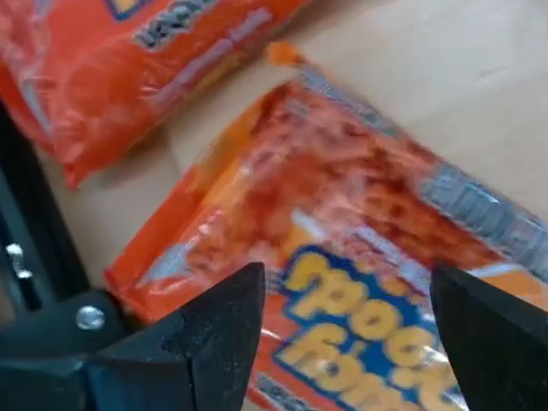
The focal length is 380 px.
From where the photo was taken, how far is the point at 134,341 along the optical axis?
0.065 meters

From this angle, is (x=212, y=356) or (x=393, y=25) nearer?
(x=212, y=356)

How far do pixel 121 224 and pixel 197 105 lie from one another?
6.0 centimetres

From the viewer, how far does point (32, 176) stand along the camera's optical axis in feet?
0.525

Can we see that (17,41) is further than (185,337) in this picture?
Yes

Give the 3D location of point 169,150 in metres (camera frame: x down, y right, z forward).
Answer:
(-0.022, -0.042, 0.160)

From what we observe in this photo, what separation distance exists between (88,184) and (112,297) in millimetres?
49

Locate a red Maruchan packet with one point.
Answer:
[401, 230]

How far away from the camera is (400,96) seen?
14.1cm

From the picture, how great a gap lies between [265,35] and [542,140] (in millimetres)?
113

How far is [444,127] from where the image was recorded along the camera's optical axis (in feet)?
0.456

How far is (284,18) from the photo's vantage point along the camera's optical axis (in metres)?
0.132

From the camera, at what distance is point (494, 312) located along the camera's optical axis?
70 millimetres

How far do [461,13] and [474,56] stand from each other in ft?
0.055

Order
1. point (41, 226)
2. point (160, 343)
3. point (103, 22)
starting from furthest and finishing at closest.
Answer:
point (41, 226) → point (103, 22) → point (160, 343)

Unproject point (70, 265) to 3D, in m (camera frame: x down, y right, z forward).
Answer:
(0.025, -0.083, 0.163)

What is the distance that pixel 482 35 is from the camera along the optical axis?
5.26 inches

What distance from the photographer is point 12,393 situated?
3.9 cm
